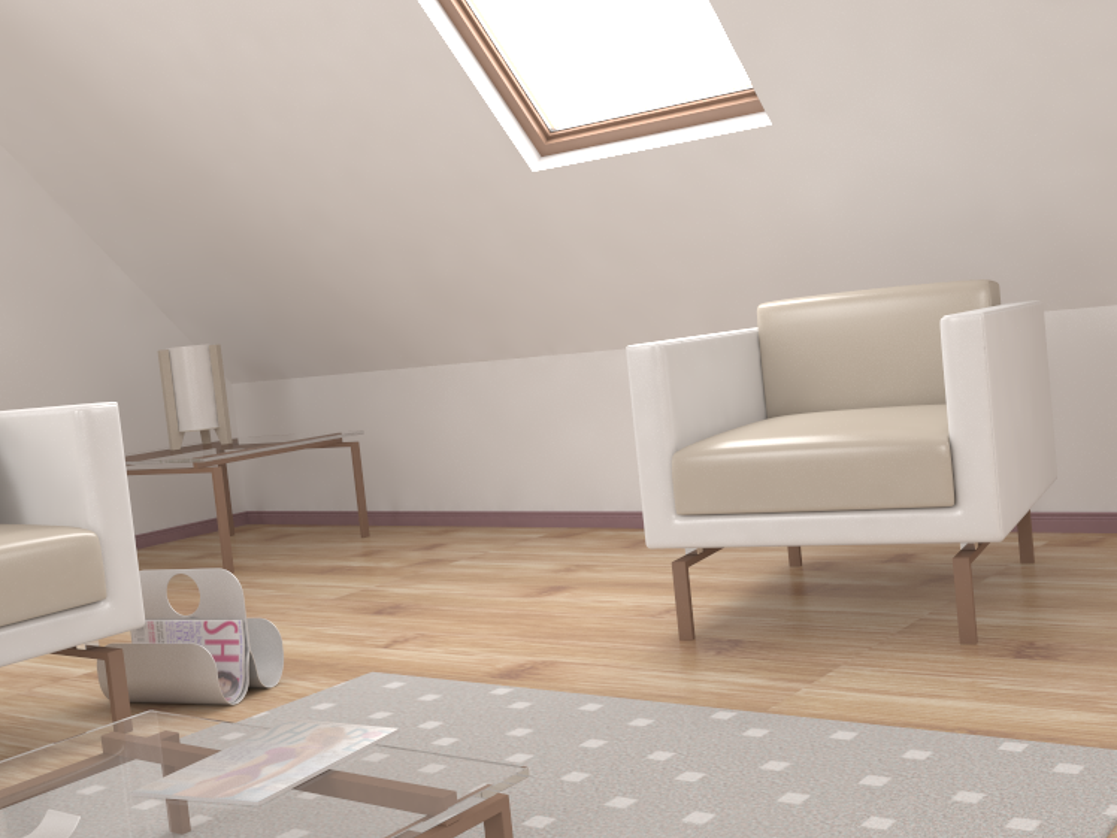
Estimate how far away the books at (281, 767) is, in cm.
164.6
